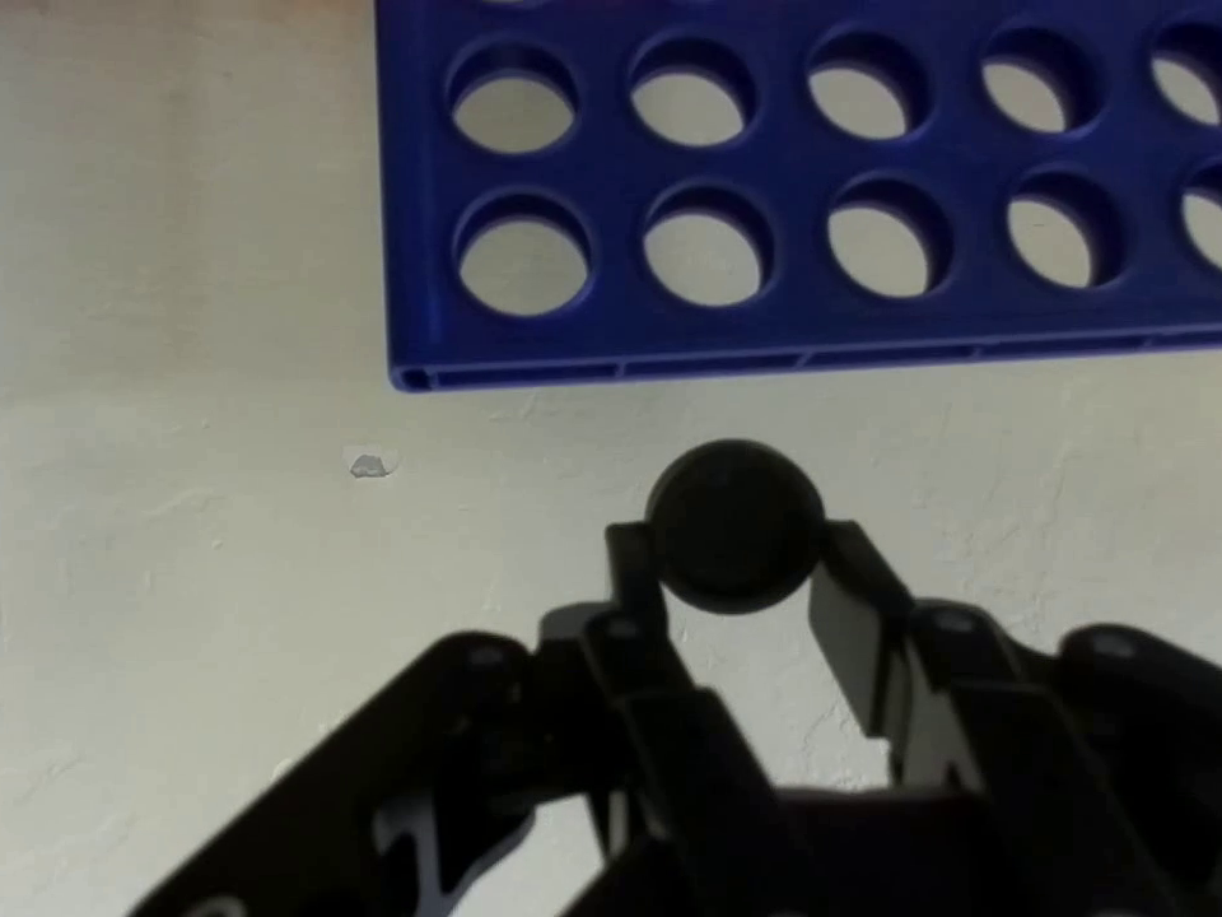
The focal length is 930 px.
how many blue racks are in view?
Just one
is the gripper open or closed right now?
It's partly open, with its fingers on either side of a round black object.
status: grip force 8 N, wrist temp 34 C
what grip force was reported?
8 N
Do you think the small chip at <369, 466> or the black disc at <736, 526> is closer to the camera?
That's the black disc.
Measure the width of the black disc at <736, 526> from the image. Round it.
About 3 cm across.
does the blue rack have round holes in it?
Yes, it has rows of round holes.
